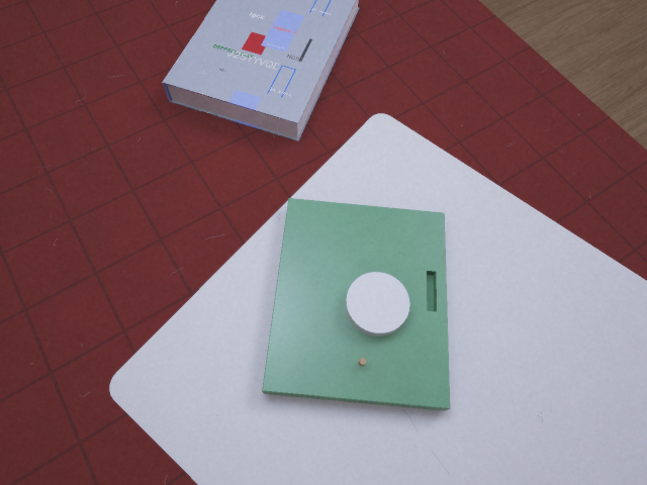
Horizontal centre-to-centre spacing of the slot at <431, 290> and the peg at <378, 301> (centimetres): 4.1 cm
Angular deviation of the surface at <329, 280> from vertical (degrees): 90 deg
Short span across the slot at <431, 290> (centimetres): 0.7 cm
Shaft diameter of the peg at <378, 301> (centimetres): 4.2 cm
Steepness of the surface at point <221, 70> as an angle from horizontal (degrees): 0 deg
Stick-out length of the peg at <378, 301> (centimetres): 0.9 cm
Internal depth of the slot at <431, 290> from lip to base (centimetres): 0.8 cm
